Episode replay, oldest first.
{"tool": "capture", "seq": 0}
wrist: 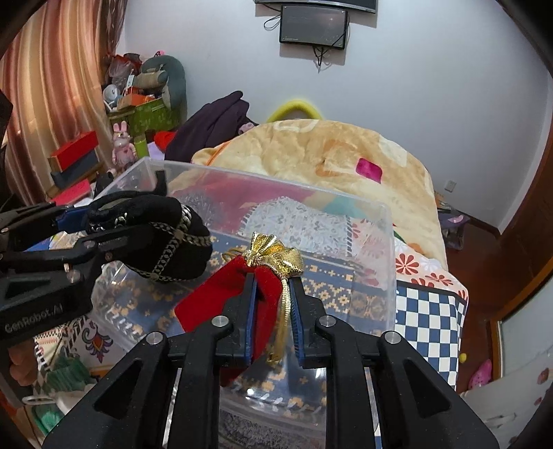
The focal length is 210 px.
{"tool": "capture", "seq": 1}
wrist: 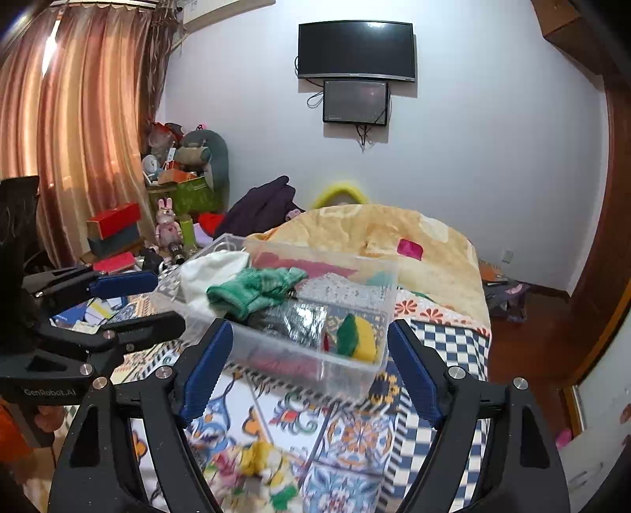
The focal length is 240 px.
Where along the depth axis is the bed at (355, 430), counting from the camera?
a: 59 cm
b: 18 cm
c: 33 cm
b
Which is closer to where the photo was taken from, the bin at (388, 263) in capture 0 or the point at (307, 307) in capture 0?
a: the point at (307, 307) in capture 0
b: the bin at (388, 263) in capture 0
a
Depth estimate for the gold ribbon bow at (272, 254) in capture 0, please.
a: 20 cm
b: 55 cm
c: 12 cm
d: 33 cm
c
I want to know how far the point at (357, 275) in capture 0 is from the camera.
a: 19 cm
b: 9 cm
a
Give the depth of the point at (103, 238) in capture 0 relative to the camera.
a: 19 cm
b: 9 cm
b
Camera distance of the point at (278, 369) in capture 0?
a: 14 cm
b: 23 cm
a
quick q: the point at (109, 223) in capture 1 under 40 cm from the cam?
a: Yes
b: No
b
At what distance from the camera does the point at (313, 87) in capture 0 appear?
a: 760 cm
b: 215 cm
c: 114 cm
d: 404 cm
c
